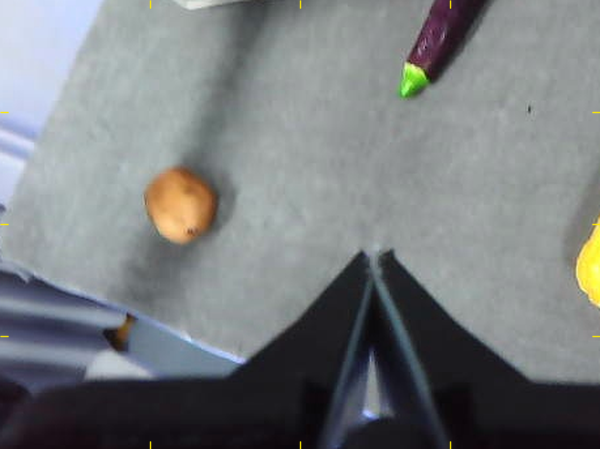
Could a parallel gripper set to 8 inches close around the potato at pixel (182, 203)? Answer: yes
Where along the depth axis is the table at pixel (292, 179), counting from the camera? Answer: The table at pixel (292, 179) sits about 23.0 inches away.
